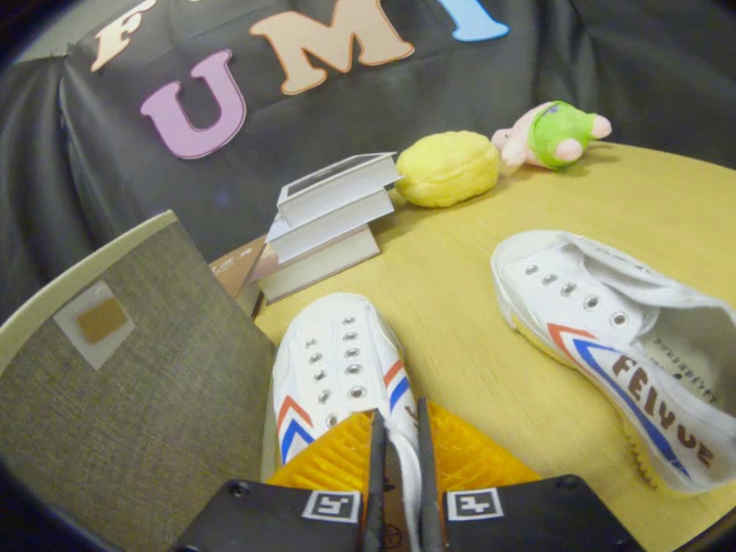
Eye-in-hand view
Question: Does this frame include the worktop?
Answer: Yes

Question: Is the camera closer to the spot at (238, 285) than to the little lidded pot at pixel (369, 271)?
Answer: No little lidded pot in view

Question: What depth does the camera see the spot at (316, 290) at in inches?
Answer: 14.0 inches

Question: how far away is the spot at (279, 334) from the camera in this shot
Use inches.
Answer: 12.4 inches

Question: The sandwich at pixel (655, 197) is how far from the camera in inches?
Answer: Not in the image

